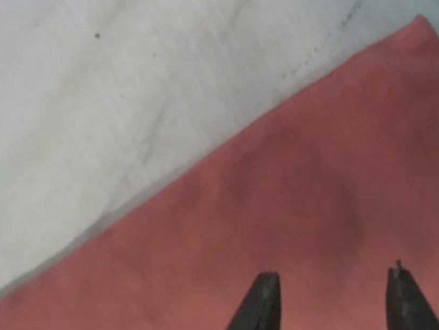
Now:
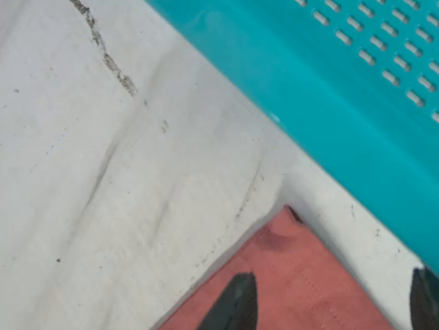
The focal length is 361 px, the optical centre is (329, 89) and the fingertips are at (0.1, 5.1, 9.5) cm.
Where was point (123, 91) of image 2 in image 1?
out of view
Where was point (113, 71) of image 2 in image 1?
out of view
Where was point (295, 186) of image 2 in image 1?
[425, 1]
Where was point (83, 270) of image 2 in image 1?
[130, 54]
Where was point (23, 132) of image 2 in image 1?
out of view
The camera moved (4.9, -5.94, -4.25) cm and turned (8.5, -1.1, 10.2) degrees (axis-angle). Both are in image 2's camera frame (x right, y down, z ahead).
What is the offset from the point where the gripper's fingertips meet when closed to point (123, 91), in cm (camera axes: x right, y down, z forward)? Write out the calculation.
In image 1: out of view, so can't triangulate
Depth ≈ 18.6 cm
Right of the camera = (x − centre x) × depth ÷ focal length = (123 − 329) × 18.6 ÷ 361 = -10.6 cm
Down from the camera = (y − centre y) × depth ÷ focal length = (91 − 89) × 18.6 ÷ 361 = 0.1 cm
Offset = (right, down, depth) − fingertips = (-10.6, 0.1, 18.6) − (0.1, 5.1, 9.5) = (-10.7, -5.0, 9.1) cm
Between the fingers? no
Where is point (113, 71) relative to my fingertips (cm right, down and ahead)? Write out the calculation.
In image 1: out of view, so can't triangulate
Depth ≈ 18.8 cm
Right of the camera = (x − centre x) × depth ÷ focal length = (113 − 329) × 18.8 ÷ 361 = -11.2 cm
Down from the camera = (y − centre y) × depth ÷ focal length = (71 − 89) × 18.8 ÷ 361 = -0.9 cm
Offset = (right, down, depth) − fingertips = (-11.2, -0.9, 18.8) − (0.1, 5.1, 9.5) = (-11.3, -6.0, 9.3) cm
Between the fingers? no
